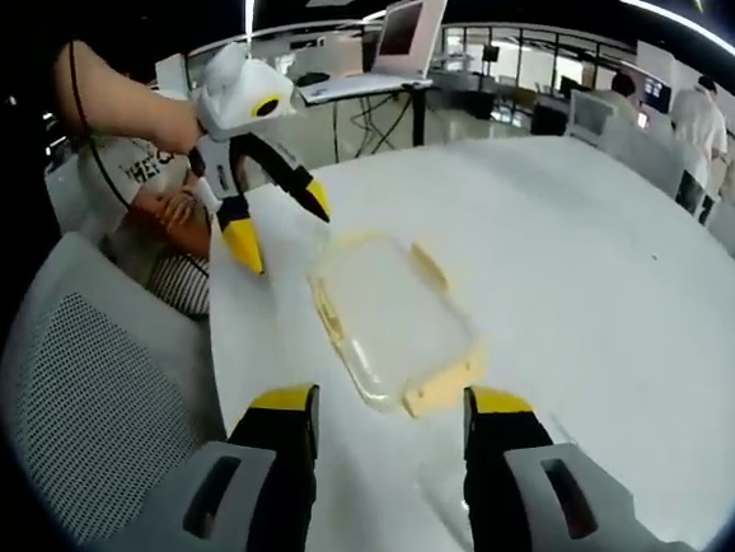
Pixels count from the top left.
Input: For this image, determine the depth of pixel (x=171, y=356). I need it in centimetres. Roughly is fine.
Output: 20 centimetres
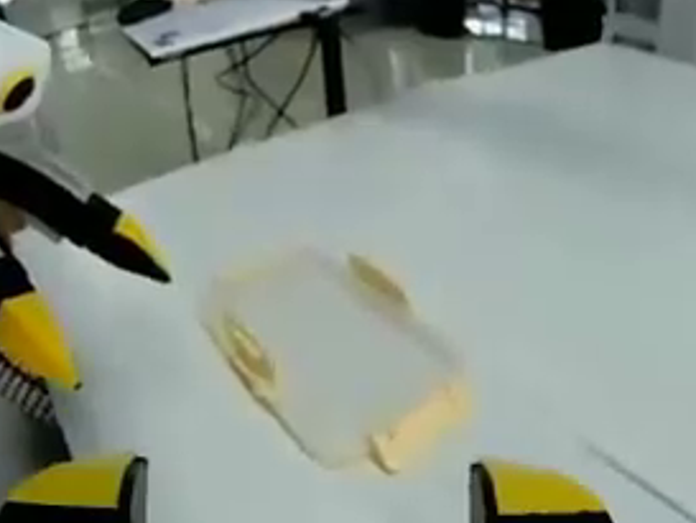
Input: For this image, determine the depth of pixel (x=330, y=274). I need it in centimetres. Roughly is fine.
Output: 41 centimetres
